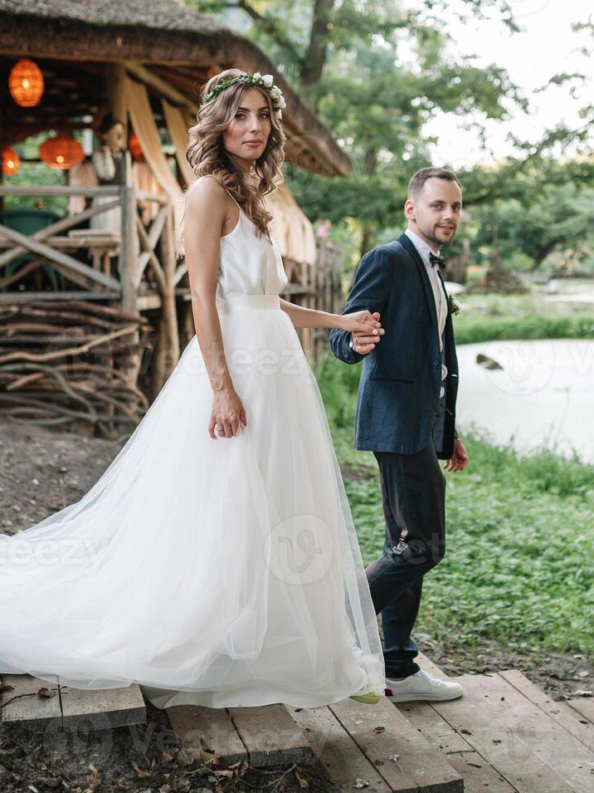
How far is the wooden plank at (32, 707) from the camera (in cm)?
241.6
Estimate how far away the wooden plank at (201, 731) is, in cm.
244.5
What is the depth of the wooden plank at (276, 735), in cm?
244.3
